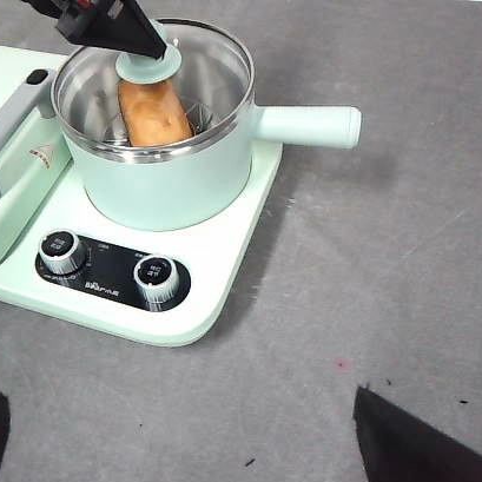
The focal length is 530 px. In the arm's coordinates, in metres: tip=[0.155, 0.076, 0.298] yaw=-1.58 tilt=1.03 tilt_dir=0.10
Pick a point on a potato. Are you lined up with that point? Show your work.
Potato: pixel (154, 112)
Spot straight below the gripper: below the picture
Gap right in the picture ~ -0.046 m
Gap up in the picture ~ 0.296 m
Picture right, in the arm's axes = (cos(yaw), sin(yaw)) = (cos(-1.58), sin(-1.58)) = (-0.009, -1.000)
Picture up, in the arm's axes = (-sin(yaw), cos(yaw)) = (1.000, -0.009)
Move = gap right * picture right + gap up * picture up = -0.046 * (-0.009, -1.000) + 0.296 * (1.000, -0.009) = (0.296, 0.043) m
Target = tip + move = (0.155, 0.076) + (0.296, 0.043) = (0.451, 0.119) m
Length of the move = sqrt(0.296**2 + 0.043**2) = 0.299 m
Lined up (within 0.02 m)? 0.299 >= 0.02, so no
